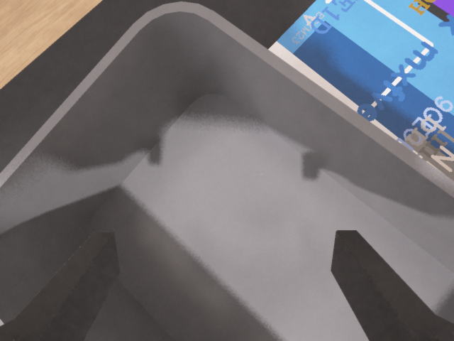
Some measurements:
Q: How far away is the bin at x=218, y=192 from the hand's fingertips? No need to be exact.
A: 0.07 m
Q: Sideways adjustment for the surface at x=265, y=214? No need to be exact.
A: 0.03 m right
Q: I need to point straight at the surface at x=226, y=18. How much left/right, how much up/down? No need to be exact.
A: 0.00 m right / 0.11 m up
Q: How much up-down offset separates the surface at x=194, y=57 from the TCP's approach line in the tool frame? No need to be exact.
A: 0.08 m up
